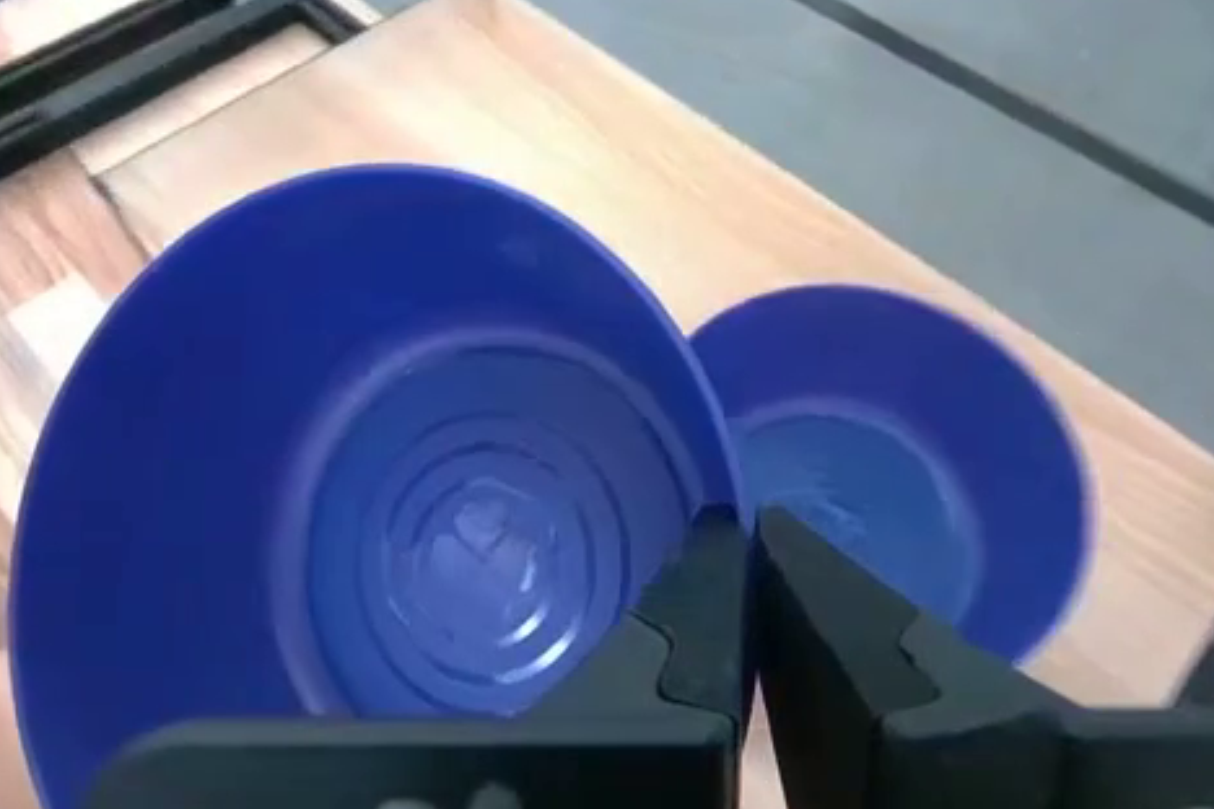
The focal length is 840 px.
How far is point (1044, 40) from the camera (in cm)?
206.3
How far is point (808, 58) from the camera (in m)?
2.060
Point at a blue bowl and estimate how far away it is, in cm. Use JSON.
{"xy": [906, 442], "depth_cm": 25.3}
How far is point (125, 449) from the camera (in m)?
0.140
